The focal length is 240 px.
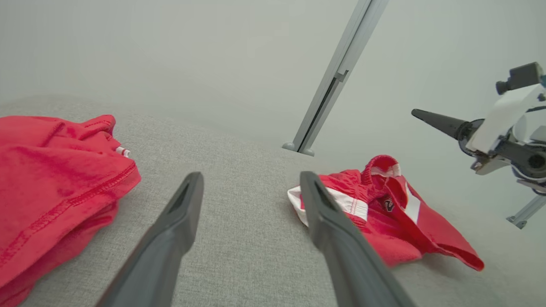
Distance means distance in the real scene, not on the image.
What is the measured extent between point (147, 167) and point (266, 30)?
0.51 meters

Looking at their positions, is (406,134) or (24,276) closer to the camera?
(24,276)

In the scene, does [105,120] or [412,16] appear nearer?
[105,120]

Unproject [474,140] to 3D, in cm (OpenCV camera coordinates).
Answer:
(24.6, -1.6, 30.4)

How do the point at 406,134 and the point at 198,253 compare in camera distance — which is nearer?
the point at 198,253

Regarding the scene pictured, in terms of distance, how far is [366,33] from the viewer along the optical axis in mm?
657

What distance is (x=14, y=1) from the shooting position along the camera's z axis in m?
0.53

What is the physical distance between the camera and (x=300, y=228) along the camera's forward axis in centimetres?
27.0

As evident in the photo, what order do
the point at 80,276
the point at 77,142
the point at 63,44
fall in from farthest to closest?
the point at 63,44 > the point at 77,142 > the point at 80,276

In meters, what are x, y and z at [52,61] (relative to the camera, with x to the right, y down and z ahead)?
(-0.594, -0.250, 0.606)

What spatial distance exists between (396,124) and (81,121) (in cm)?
80.8

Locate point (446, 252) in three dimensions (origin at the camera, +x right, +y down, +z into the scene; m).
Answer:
(0.197, 0.113, 0.277)

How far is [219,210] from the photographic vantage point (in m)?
0.25

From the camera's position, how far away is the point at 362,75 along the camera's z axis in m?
0.71

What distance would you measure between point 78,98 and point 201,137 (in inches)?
8.21

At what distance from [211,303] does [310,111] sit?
0.65m

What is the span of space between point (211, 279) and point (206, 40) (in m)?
0.60

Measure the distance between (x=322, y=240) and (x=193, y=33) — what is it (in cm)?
66.6

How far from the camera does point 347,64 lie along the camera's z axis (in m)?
0.69

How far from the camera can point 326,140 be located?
807 millimetres

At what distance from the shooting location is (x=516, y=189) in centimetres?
94.6

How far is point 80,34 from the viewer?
582 millimetres

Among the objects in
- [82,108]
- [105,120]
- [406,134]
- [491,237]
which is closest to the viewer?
[105,120]
